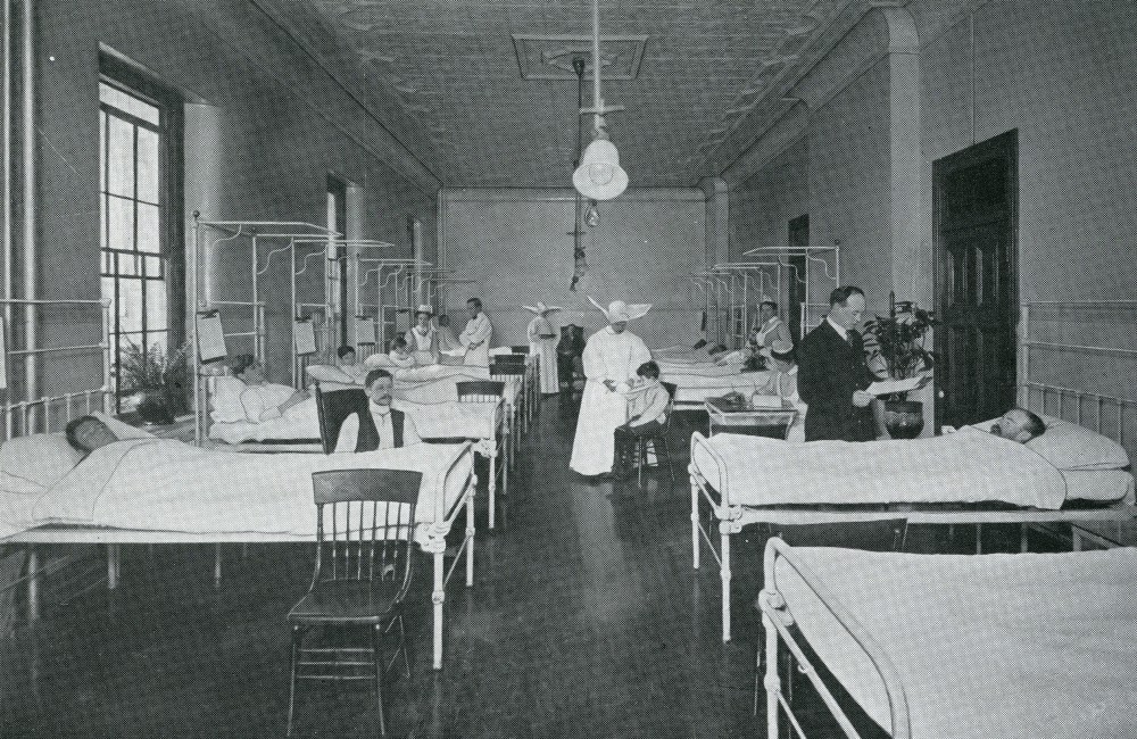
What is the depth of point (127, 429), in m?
4.152
